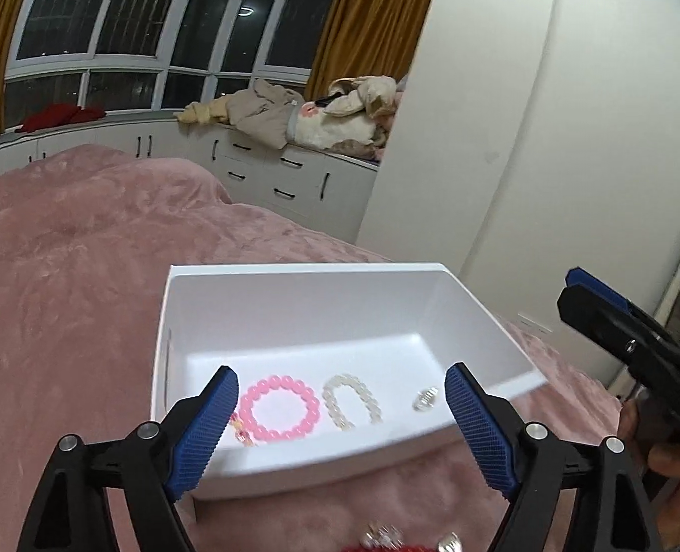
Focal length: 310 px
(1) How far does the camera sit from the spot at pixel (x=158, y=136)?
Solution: Maybe 1493mm.
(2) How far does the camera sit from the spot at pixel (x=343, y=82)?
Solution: Maybe 1294mm.
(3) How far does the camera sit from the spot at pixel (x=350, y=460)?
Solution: Maybe 168mm.
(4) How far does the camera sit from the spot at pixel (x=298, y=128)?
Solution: Maybe 1327mm.
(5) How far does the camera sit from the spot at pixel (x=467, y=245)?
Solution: Maybe 925mm.
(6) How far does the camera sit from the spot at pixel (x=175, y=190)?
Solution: Maybe 523mm.
